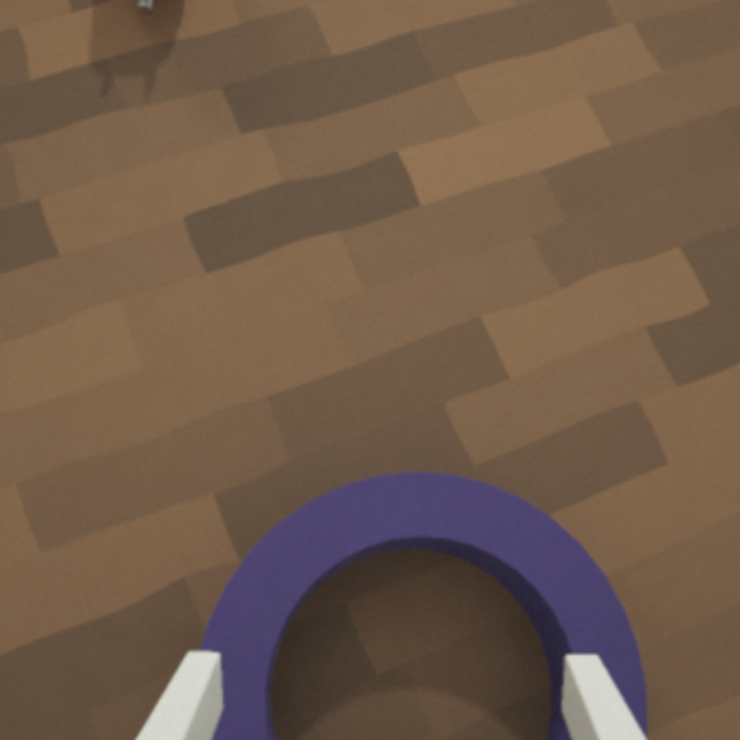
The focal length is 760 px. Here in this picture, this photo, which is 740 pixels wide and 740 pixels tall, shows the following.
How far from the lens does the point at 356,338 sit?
23.3cm

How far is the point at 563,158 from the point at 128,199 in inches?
5.61

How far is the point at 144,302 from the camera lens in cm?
23.3

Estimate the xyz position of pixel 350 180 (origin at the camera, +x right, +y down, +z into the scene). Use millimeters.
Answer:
(-6, -61, 252)

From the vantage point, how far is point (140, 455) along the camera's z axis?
8.50 inches

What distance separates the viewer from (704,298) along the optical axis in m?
0.246

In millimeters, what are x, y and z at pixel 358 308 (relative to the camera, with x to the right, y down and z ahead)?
(-3, -19, 237)

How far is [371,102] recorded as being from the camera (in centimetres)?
26.4

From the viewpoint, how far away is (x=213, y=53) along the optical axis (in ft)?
0.873

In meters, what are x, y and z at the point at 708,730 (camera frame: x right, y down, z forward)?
(0.093, 0.099, 0.199)

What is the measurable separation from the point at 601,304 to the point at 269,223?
0.108 meters

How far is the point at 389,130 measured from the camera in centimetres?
26.0

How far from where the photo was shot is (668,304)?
0.801 ft

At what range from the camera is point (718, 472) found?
225mm
